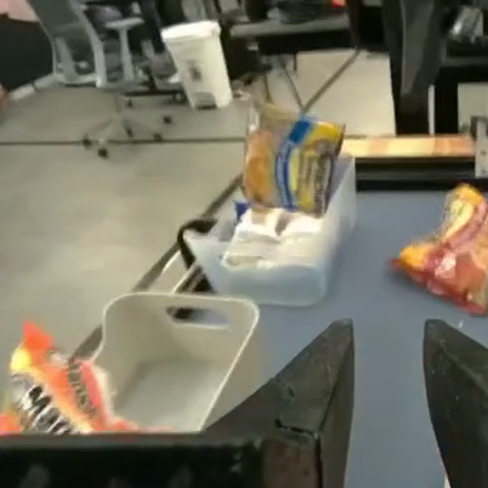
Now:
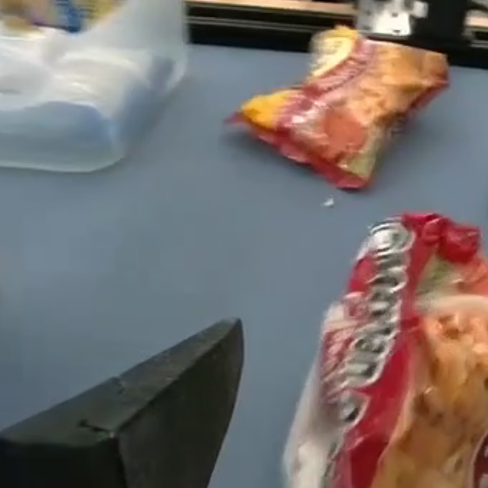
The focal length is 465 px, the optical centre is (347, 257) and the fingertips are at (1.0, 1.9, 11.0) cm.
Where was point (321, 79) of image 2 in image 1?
[452, 238]
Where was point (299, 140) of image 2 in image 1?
[438, 280]
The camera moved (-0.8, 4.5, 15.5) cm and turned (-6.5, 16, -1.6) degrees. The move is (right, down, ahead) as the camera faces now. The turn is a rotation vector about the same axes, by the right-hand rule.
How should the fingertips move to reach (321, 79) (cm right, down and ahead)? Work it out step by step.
In image 1: (452, 238)
Lens distortion: small
Corrected for the turn = (452, 238) rotated by (6.5, -16, 1.6) degrees = (322, 187)
Shift in y = 187 - 79 = 108 px
Pixels from centre = 187 - 257 = -70 px
Depth = (focal length × move down - pixels from centre × move ahead) / shift = (465 × 4.5 - (-70) × 15.5) / 108 = (2092.5 - (-1085)) / 108 = 3177.5 / 108 = 29.4 cm
Right of the camera = (x - centre x) × depth / focal length = (321 - 347) × 29.4 / 465 = -1.6 cm
Down from the camera = (y - centre y) × depth / focal length = (79 - 257) × 29.4 / 465 = -11.3 cm
Offset = (right, down, depth) - fingertips = (-1.6, -11.3, 29.4) - (1.0, 1.9, 11.0) = (-2.6, -13.2, 18.4) cm
Would closing now pinch that exact spot? no
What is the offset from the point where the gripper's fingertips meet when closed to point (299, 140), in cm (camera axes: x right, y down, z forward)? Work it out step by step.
In image 1: (438, 280)
Lens distortion: small
Corrected for the turn = (438, 280) rotated by (6.5, -16, 1.6) degrees = (307, 228)
Shift in y = 228 - 140 = 88 px
Pixels from centre = 228 - 257 = -29 px
Depth = (focal length × move down - pixels from centre × move ahead) / shift = (465 × 4.5 - (-29) × 15.5) / 88 = (2092.5 - (-449.5)) / 88 = 2542 / 88 = 28.9 cm
Right of the camera = (x - centre x) × depth / focal length = (299 - 347) × 28.9 / 465 = -3.0 cm
Down from the camera = (y - centre y) × depth / focal length = (140 - 257) × 28.9 / 465 = -7.3 cm
Offset = (right, down, depth) - fingertips = (-3.0, -7.3, 28.9) - (1.0, 1.9, 11.0) = (-4.0, -9.2, 17.9) cm
Would closing now pinch that exact spot? no
